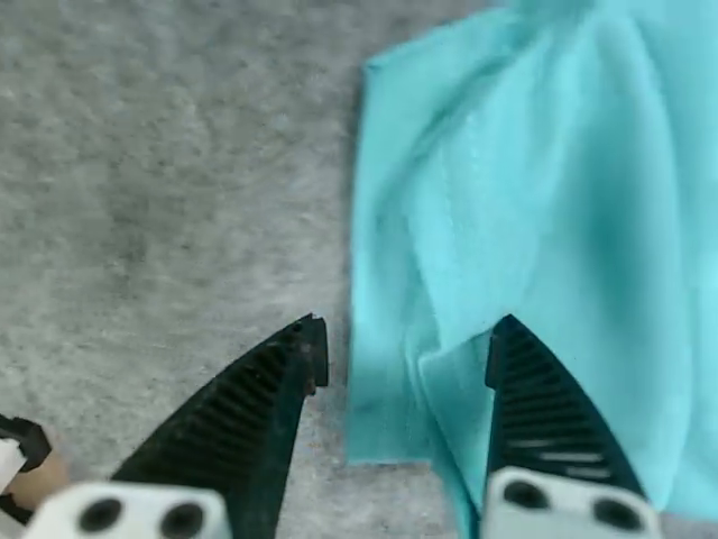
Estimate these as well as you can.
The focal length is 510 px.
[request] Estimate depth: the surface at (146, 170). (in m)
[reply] The depth is 0.119 m.
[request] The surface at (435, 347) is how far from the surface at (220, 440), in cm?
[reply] roughly 6.5 cm
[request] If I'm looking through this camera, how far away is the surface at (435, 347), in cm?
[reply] Close to 13.5 cm.
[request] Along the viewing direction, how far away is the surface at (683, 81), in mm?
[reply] Roughly 104 mm from the viewpoint.
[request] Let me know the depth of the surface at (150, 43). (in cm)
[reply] About 10.6 cm from the camera.
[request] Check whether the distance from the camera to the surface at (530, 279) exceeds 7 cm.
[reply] Yes.
